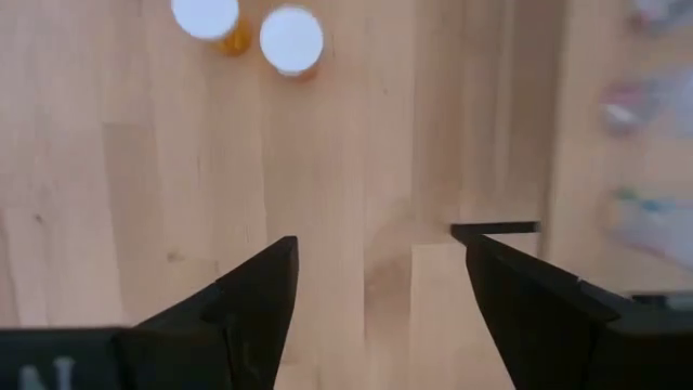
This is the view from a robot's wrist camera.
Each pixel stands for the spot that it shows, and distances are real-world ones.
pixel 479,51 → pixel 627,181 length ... 18.6 cm
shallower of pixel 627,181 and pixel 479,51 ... pixel 627,181
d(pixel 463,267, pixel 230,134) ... 26.2 cm
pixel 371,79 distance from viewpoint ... 32.6 cm
